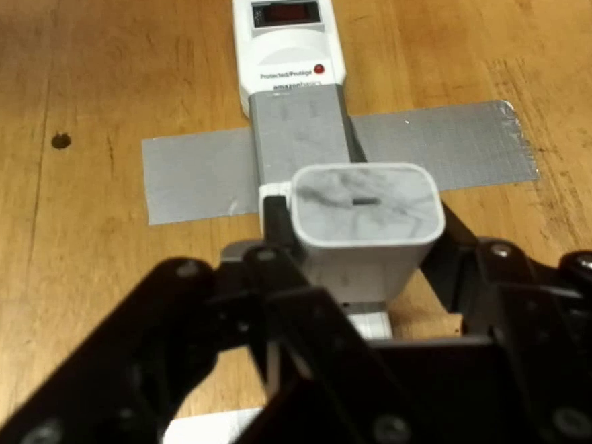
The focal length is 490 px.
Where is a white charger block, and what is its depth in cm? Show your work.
Pixel: (359, 266)
Endpoints: (296, 234), (443, 230)
Size in the image = √((443 - 296)² + (234 - 230)²) = 147 px
Actual size ≈ 4.1 cm
Distance from the camera = focal length · actual size / size in the image = 490 · 4.1 / 147 = 13.7 cm
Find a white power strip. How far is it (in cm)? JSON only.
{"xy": [287, 50], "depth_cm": 23.2}
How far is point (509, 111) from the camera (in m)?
0.25
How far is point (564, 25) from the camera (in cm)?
27.8
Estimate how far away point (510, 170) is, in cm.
23.9
